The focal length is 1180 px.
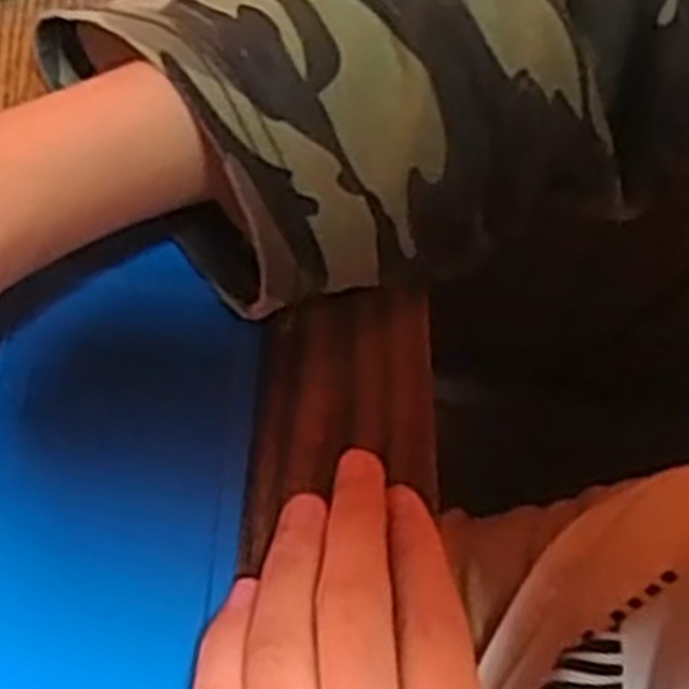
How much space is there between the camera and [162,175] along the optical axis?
0.27 m

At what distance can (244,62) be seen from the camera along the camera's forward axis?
0.28 meters

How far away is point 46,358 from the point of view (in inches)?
11.57

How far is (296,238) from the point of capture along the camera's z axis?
279mm

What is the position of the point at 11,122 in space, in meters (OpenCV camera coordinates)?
(-0.075, -0.050, 0.256)

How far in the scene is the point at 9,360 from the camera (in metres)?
0.29

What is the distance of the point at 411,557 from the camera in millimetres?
272

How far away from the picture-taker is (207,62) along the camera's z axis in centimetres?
27.2

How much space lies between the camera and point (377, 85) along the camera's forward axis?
0.953 ft

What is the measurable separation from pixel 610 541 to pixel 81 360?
0.30 metres

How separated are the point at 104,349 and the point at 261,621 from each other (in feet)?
0.27

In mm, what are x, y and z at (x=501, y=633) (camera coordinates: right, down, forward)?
(64, 122, 518)

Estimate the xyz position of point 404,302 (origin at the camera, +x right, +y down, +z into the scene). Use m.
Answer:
(0.015, -0.011, 0.315)

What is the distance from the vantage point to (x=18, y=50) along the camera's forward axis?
1.131 ft

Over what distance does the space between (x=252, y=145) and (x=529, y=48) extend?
0.08 metres
